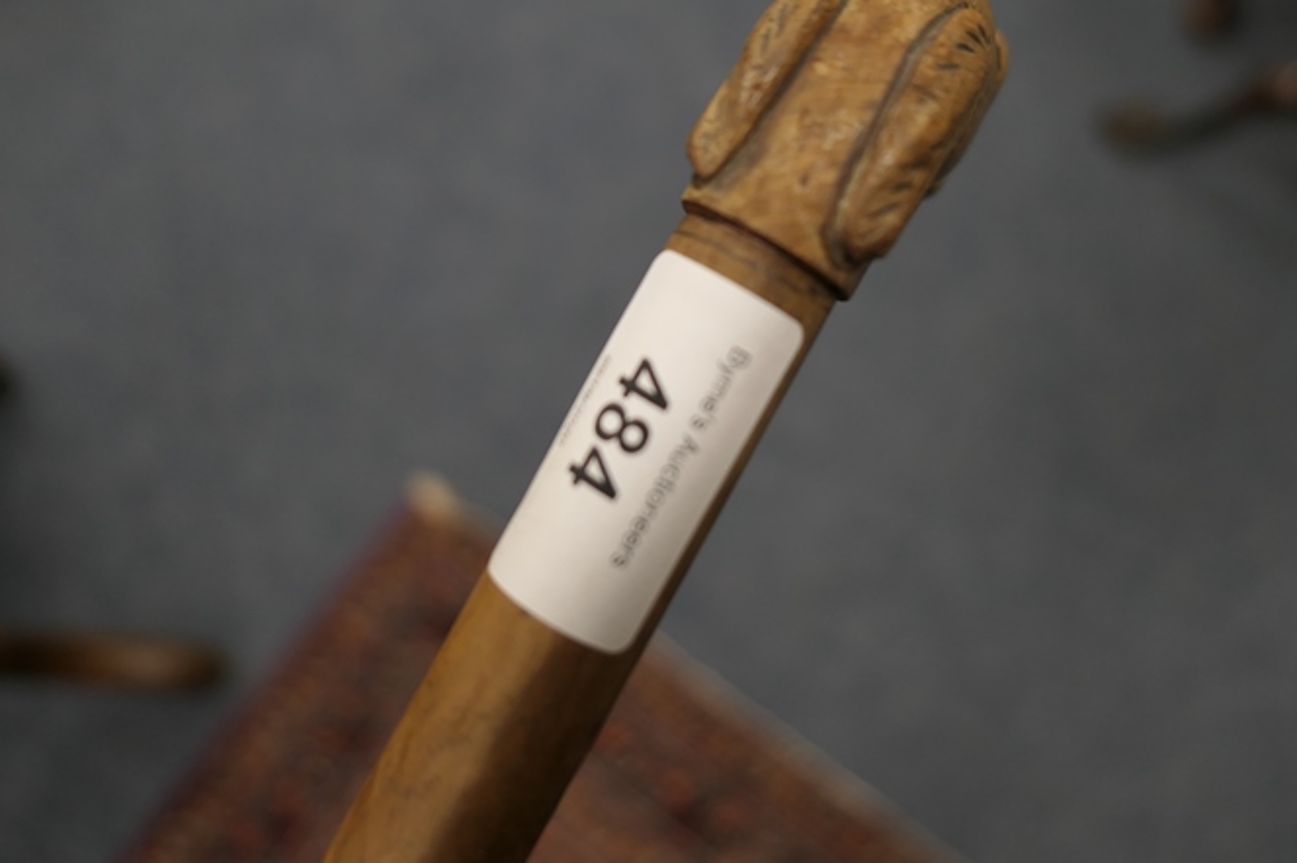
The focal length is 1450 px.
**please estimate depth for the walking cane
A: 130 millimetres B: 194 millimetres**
B

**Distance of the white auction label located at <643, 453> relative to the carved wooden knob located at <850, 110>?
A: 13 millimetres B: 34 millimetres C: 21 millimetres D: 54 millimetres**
D

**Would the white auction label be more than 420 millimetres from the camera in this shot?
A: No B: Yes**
A

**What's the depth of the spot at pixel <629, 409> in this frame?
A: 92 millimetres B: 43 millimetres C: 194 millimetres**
C

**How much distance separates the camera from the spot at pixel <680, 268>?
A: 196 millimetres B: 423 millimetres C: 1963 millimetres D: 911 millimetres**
A

